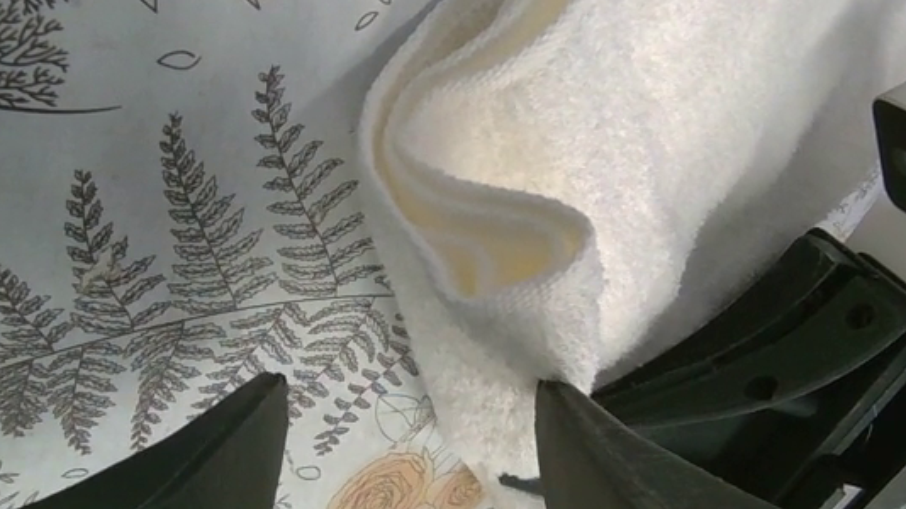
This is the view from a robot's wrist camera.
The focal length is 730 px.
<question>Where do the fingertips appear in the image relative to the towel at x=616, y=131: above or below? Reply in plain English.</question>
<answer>In the image, the fingertips are below the towel at x=616, y=131.</answer>
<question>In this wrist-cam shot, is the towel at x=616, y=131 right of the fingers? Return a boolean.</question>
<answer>true</answer>
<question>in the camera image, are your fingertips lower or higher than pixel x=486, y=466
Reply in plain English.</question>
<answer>The fingertips are higher in the camera image.</answer>
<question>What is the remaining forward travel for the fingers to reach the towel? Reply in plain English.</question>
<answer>The towel: 0.062 m.</answer>
